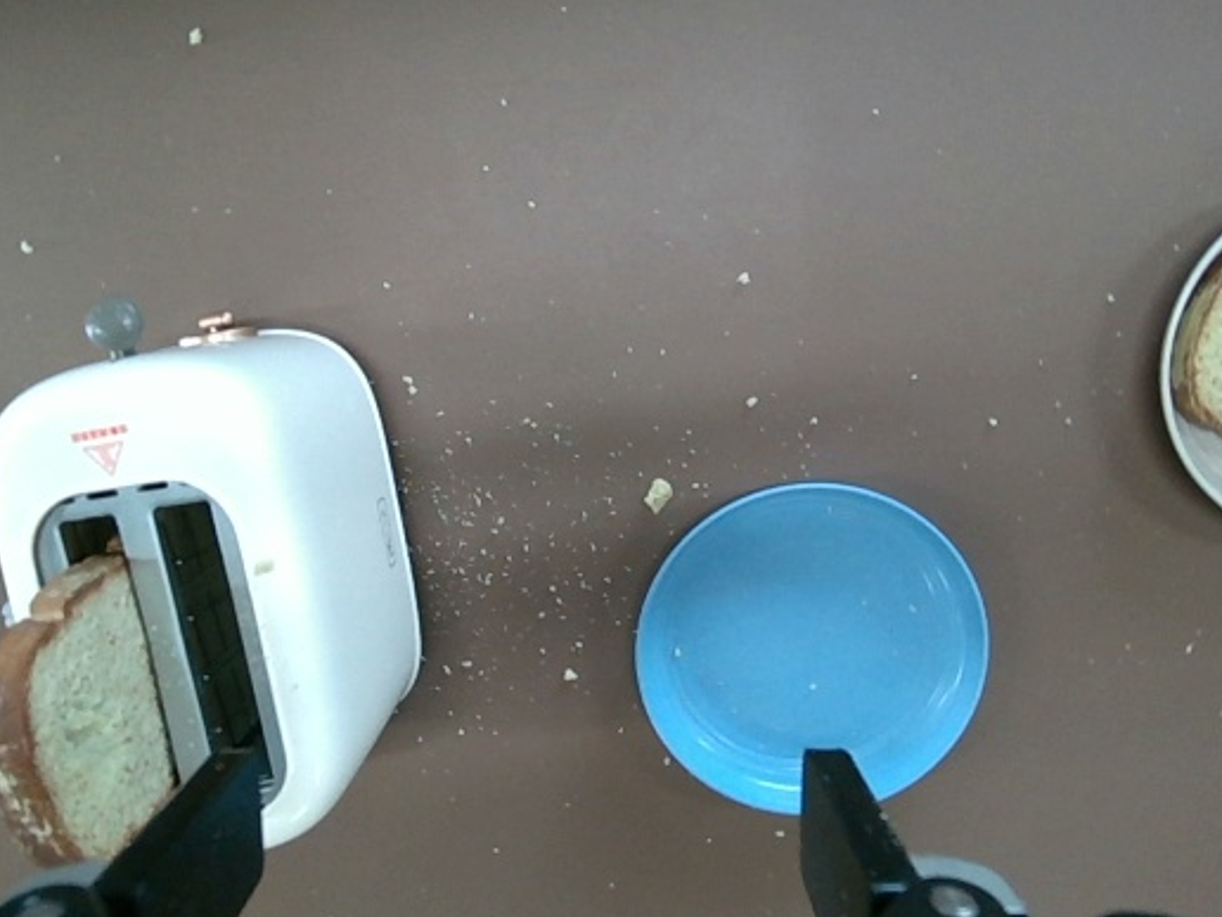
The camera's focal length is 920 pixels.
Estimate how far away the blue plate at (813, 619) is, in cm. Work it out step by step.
Physical size ≈ 19.8 cm
Edge pixels: (638, 676), (983, 615)
Size in the image = √((983 - 638)² + (676 - 615)²) = 350 px
Distance = focal length · physical size / size in the image = 920 · 19.8 / 350 = 52.0 cm
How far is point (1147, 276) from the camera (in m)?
0.504
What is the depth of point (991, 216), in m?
0.502
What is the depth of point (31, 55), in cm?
50.7
